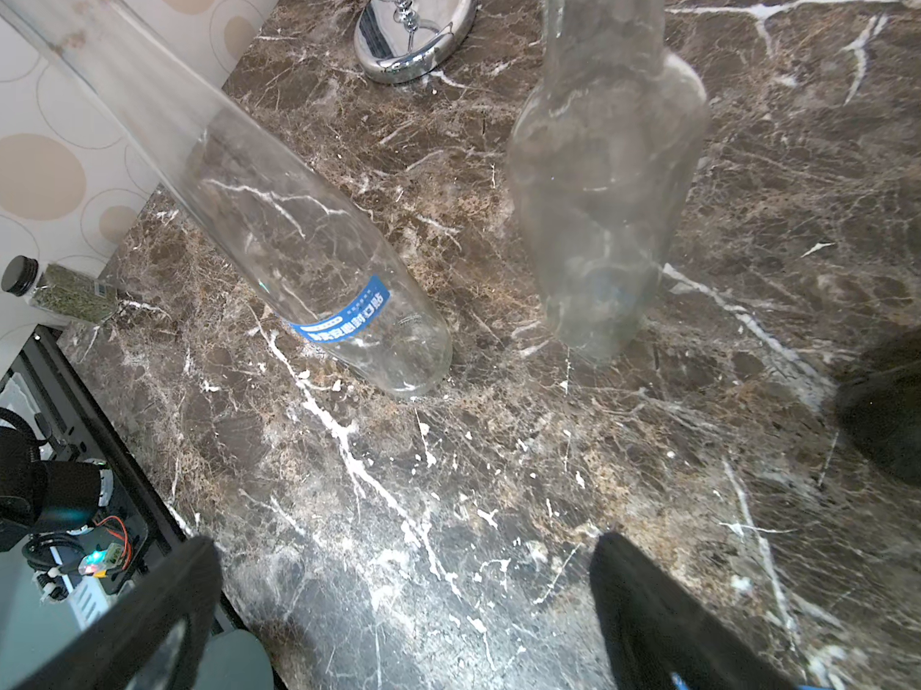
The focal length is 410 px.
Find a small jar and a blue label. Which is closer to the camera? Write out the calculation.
Small jar: pixel (58, 290), depth: about 48.3 cm
Blue label: pixel (348, 323), depth: about 20.6 cm
Depths: 20.6 < 48.3
Closer: blue label
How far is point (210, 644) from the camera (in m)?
0.299
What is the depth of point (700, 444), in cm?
25.4
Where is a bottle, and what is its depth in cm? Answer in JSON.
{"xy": [609, 132], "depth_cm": 11.8}
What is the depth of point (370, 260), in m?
0.201
